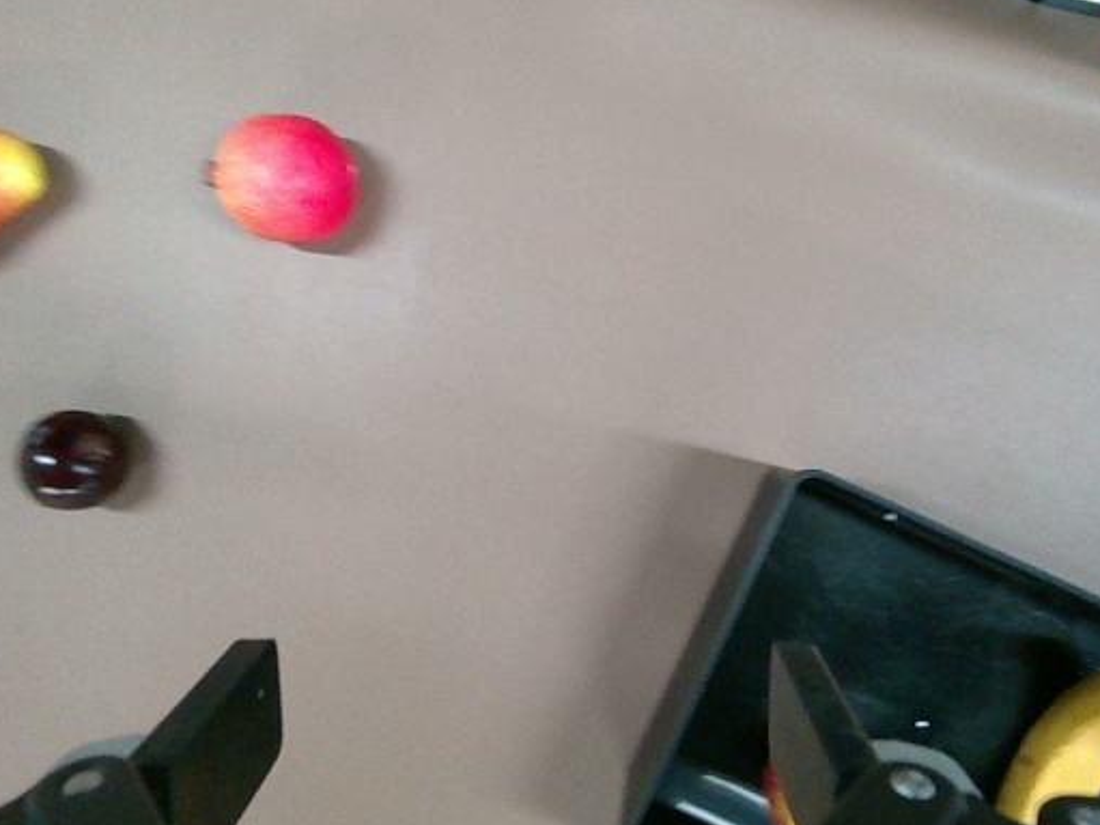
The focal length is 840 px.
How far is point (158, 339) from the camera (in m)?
0.535
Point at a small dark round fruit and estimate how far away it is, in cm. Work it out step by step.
Location: (76, 453)
Opposite edges: (74, 412), (74, 509)
Apparent span = 509 - 412 = 97 px
Actual span ≈ 5.7 cm
Depth = focal length · actual span / apparent span = 840 · 5.7 / 97 = 49.4 cm
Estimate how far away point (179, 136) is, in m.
0.533
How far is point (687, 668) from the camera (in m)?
0.509
